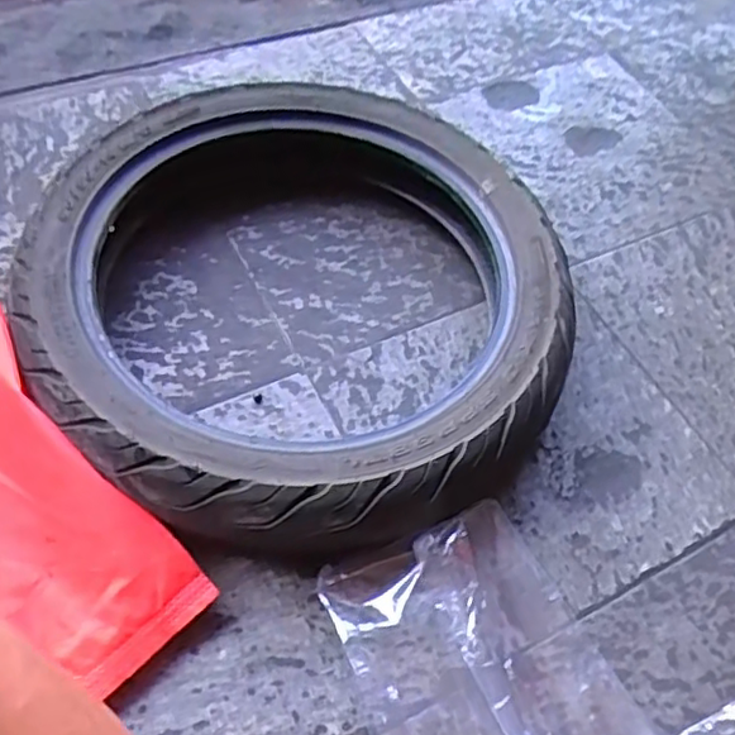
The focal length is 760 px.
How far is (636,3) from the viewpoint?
986 millimetres

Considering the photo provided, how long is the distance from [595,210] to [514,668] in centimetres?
47.3

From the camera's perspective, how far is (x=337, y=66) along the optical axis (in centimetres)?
86.9

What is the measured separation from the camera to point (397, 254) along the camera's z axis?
749mm

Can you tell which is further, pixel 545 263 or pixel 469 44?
pixel 469 44

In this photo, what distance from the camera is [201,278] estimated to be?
28.39 inches

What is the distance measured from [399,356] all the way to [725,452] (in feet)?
0.975

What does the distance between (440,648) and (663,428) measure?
28.3 centimetres

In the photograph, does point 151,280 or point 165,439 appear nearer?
point 165,439

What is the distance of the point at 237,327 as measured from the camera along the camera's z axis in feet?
2.271

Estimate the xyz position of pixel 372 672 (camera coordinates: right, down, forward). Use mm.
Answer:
(4, 219, 549)

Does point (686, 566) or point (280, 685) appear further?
point (686, 566)

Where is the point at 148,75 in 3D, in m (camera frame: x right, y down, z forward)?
(-0.236, -0.315, 0.820)

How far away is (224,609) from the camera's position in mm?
561

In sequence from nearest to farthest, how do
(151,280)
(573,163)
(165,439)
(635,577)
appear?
(165,439)
(635,577)
(151,280)
(573,163)

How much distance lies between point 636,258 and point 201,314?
435mm

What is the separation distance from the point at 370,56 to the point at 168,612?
0.659 m

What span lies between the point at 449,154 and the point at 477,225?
0.235 feet

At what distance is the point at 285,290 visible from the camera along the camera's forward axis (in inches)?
28.38

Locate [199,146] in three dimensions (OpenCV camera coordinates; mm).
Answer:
(-155, -204, 703)

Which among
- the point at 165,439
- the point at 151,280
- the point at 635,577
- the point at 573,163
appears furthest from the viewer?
the point at 573,163

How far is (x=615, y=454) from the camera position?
66.2 cm

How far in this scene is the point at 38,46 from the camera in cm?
86.1
